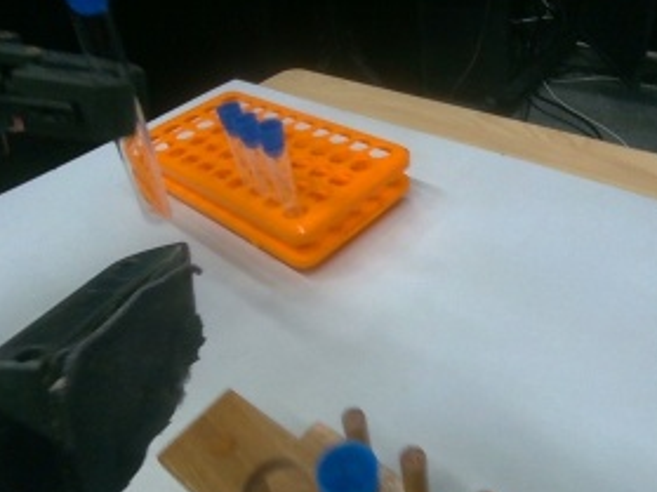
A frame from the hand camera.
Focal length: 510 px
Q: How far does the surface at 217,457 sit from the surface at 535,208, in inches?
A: 11.8 inches
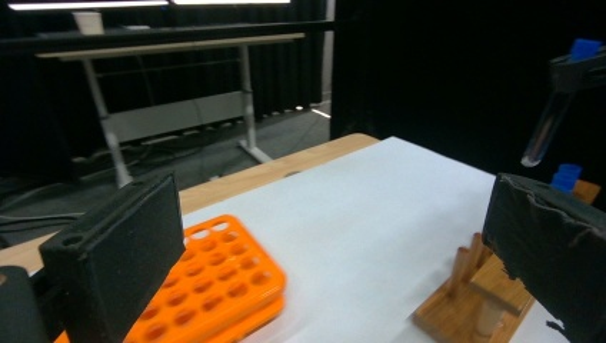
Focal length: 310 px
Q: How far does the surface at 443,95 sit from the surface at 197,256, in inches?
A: 42.8 inches
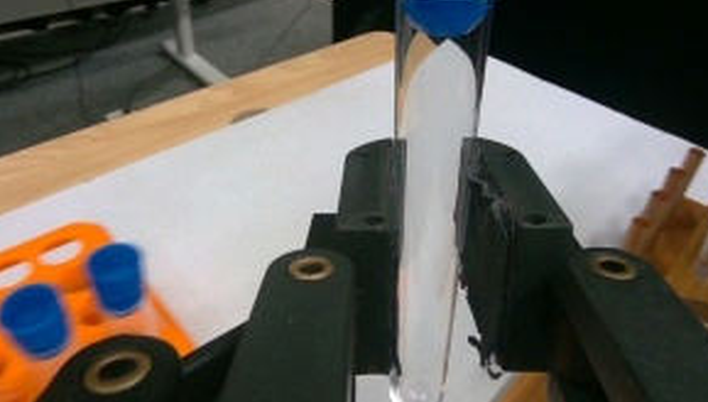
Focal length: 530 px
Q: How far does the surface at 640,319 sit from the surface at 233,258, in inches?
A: 11.3 inches
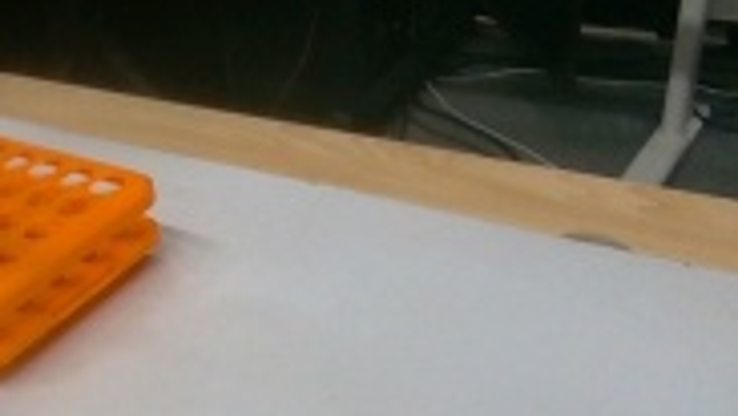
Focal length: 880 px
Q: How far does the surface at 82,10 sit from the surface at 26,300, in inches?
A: 56.0 inches
